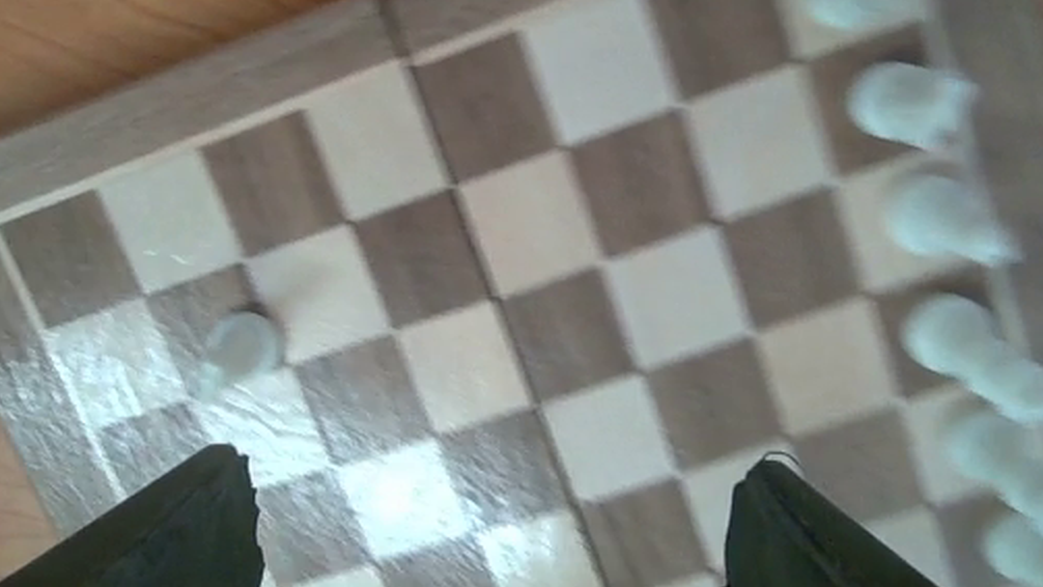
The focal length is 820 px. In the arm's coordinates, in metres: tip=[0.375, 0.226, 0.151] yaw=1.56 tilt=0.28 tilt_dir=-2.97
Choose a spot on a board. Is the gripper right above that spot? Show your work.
Board: at (544, 193)
Spot straight below the gripper: (526, 269)
Offset right in the image ≈ 0.004 m
Offset up in the image ≈ 0.020 m
Image right, in the arm's axes = (cos(yaw), sin(yaw)) = (cos(1.56), sin(1.56)) = (0.011, 1.000)
Image up, in the arm's axes = (-sin(yaw), cos(yaw)) = (-1.000, 0.011)
Move = offset right * image right + offset up * image up = 0.004 * (0.011, 1.000) + 0.020 * (-1.000, 0.011) = (-0.020, 0.004) m
New position = tip + move = (0.375, 0.226) + (-0.020, 0.004) = (0.355, 0.230) m
Distance to move = sqrt((-0.020)^2 + 0.004^2) = 0.02040 m
Lined up (within 0.02 m)? 0.02040 >= 0.02, so no
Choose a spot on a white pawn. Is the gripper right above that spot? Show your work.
White pawn: at (913, 104)
Spot straight below the gripper: (526, 269)
Offset right in the image ≈ 0.084 m
Offset up in the image ≈ 0.044 m
Image right, in the arm's axes = (cos(yaw), sin(yaw)) = (cos(1.56), sin(1.56)) = (0.011, 1.000)
Image up, in the arm's axes = (-sin(yaw), cos(yaw)) = (-1.000, 0.011)
Move = offset right * image right + offset up * image up = 0.084 * (0.011, 1.000) + 0.044 * (-1.000, 0.011) = (-0.043, 0.084) m
New position = tip + move = (0.375, 0.226) + (-0.043, 0.084) = (0.332, 0.310) m
Distance to move = sqrt((-0.043)^2 + 0.084^2) = 0.094 m
Lined up (within 0.02 m)? 0.094 >= 0.02, so no
